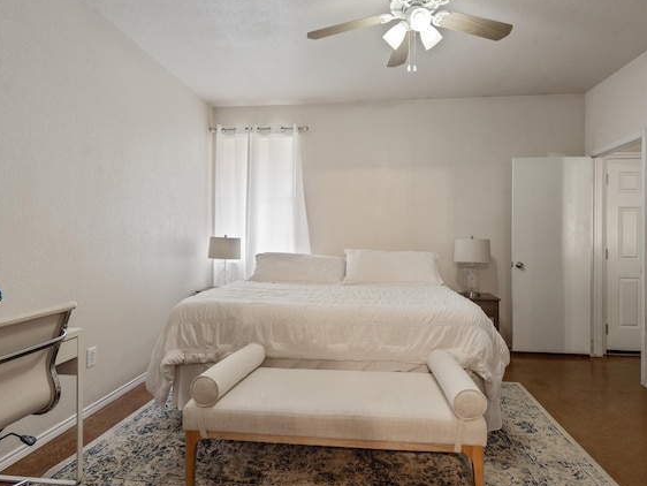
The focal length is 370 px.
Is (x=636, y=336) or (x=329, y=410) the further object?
(x=636, y=336)

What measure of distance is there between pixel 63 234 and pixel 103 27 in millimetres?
1466

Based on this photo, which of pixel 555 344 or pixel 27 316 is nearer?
pixel 27 316

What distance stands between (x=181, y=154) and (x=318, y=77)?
1.52 m

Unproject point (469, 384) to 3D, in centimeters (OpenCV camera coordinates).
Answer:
(63, 61, 156)

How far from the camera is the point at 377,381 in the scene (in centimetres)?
186

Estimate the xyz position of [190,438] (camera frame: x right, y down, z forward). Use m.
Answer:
(-0.59, 0.87, 1.61)

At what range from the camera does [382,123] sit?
4098 mm

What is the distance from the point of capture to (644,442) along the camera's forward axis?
206 cm

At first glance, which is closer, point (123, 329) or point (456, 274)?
point (123, 329)

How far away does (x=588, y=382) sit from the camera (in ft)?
9.68

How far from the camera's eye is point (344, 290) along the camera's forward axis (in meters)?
2.86

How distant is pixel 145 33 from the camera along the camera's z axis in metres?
2.77

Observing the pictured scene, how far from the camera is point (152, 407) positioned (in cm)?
251

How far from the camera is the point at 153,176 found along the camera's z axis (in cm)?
315

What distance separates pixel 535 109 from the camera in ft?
12.8

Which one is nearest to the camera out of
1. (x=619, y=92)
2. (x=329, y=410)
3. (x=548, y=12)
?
(x=329, y=410)

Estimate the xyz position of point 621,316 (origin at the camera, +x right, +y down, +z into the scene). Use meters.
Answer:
(3.08, 0.76, 3.76)

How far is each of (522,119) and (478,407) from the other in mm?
3462

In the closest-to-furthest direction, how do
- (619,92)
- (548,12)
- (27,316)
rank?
(27,316) → (548,12) → (619,92)

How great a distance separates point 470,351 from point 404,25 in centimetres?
192

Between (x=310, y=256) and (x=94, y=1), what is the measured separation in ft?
8.08

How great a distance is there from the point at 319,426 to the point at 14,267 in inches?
68.7
